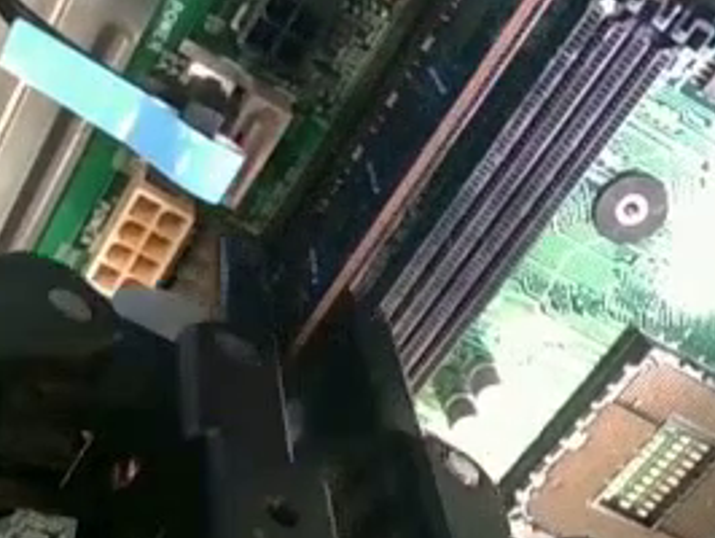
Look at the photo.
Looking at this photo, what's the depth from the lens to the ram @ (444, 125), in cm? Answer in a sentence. Measured from the camera, the ram @ (444, 125) is 13.1 centimeters away.
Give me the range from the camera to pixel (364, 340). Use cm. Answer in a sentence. In camera coordinates, pixel (364, 340) has a depth of 13.8 centimeters.
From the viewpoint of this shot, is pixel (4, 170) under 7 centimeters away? No.
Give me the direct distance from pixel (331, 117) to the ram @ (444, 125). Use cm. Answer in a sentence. The distance separating pixel (331, 117) and the ram @ (444, 125) is roughly 3.6 centimeters.
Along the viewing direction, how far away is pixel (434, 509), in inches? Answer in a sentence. Looking through the camera, pixel (434, 509) is about 4.3 inches away.
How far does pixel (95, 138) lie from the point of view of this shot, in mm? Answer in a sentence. Looking through the camera, pixel (95, 138) is about 162 millimeters away.
